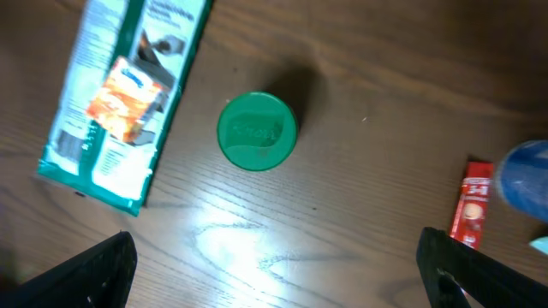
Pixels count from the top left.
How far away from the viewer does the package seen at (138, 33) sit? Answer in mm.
About 298 mm from the camera.
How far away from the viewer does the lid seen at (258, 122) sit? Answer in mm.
About 223 mm from the camera.
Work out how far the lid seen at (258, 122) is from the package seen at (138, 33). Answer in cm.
Straight line: 18.5 cm.
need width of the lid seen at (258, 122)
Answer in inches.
That'd be about 2.5 in.
